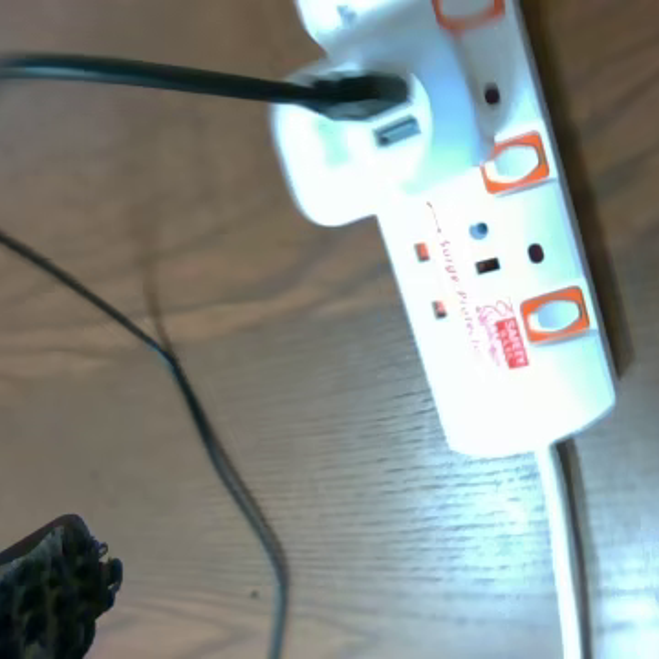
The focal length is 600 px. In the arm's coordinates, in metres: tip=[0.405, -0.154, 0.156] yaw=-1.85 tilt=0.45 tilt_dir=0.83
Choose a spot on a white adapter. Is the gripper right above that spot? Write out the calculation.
White adapter: pixel (443, 167)
Going straight down, the gripper lands at: (521, 347)
Error right in the picture: about -0.022 m
Error up in the picture: about 0.061 m
Picture right, in the arm's axes = (cos(yaw), sin(yaw)) = (cos(-1.85), sin(-1.85)) = (-0.276, -0.961)
Picture up, in the arm's axes = (-sin(yaw), cos(yaw)) = (0.961, -0.276)
Move = error right * picture right + error up * picture up = -0.022 * (-0.276, -0.961) + 0.061 * (0.961, -0.276) = (0.065, 0.004) m
Target = tip + move = (0.405, -0.154) + (0.065, 0.004) = (0.470, -0.150) m
Distance to move = sqrt(0.065^2 + 0.004^2) = 0.065 m
Lined up (within 0.02 m)? 0.065 >= 0.02, so no
